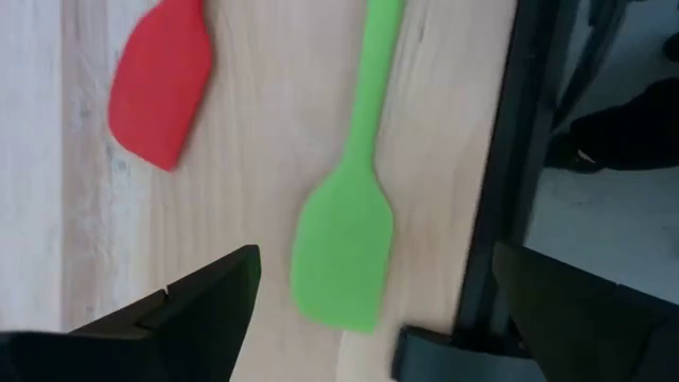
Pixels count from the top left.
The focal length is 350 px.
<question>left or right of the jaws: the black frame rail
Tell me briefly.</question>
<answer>Right.</answer>
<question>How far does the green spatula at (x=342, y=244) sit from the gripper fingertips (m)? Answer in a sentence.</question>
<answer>I'd put it at 0.023 meters.</answer>
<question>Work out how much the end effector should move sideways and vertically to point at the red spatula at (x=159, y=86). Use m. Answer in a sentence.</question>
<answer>Go 0.082 meters to the left and 0.050 meters up.</answer>
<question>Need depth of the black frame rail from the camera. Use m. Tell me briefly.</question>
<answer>About 0.116 meters.</answer>
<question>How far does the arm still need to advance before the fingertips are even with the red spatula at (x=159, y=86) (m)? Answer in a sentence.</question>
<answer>It's 0.044 meters.</answer>
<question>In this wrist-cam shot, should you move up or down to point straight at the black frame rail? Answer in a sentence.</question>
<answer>Shift up.</answer>
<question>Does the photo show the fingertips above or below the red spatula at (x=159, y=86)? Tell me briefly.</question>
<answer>The fingertips appear below the red spatula at (x=159, y=86) in the photo.</answer>
